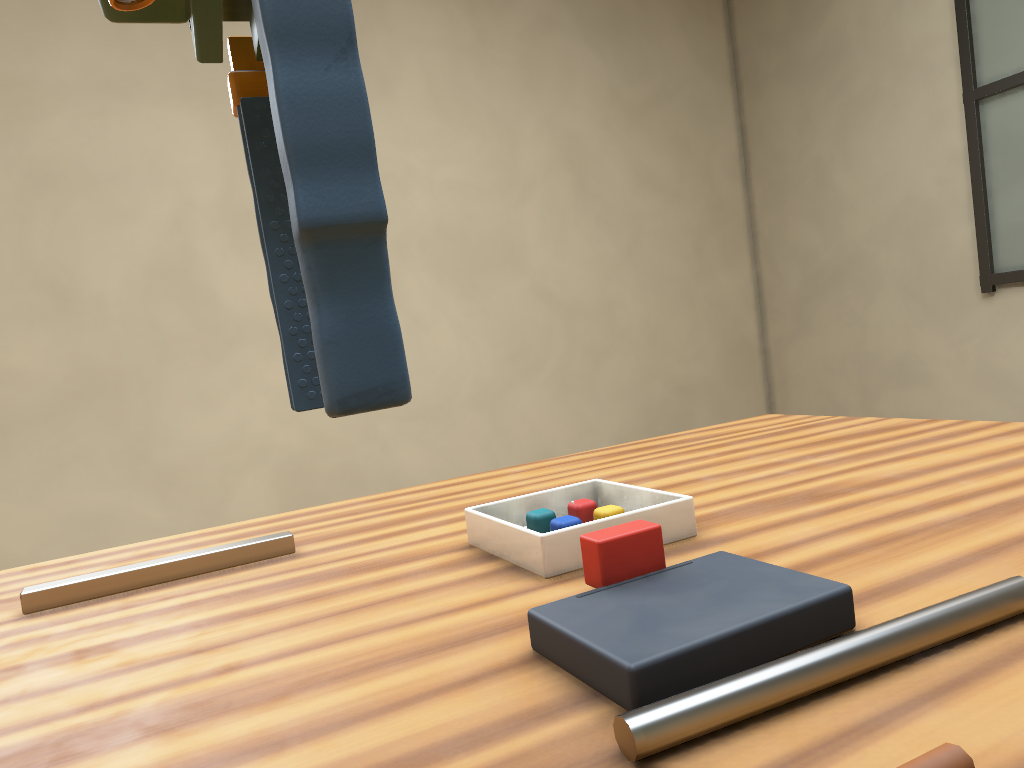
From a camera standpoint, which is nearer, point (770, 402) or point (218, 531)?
point (218, 531)

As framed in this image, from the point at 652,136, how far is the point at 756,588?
2961 mm

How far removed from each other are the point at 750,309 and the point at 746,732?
3202 mm

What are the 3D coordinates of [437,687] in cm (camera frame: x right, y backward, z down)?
(-3.5, -34.7, 14.1)

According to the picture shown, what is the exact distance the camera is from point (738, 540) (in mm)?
519

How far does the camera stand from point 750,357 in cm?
329.2

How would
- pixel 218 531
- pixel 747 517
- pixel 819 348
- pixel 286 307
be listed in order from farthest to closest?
pixel 819 348 → pixel 218 531 → pixel 747 517 → pixel 286 307

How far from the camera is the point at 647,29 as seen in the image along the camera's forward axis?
3061 mm

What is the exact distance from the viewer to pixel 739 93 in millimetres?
3261

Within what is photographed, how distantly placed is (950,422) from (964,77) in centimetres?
204.7

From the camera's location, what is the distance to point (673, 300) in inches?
122.19

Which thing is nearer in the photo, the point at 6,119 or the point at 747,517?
the point at 747,517

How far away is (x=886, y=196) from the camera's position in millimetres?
2709

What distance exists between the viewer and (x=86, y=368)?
2147 millimetres

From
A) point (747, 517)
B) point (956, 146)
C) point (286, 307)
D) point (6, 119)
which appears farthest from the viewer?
point (956, 146)

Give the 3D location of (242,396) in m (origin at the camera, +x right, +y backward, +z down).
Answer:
(-0.845, -2.337, 0.039)

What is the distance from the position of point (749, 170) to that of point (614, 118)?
2.312 ft

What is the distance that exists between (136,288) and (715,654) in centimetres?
227.6

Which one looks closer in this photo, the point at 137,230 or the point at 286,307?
the point at 286,307

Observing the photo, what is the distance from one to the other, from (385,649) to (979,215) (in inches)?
104.11

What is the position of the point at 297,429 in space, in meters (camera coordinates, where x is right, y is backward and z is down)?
(-0.694, -2.411, 0.147)

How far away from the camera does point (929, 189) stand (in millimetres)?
2564

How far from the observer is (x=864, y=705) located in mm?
286
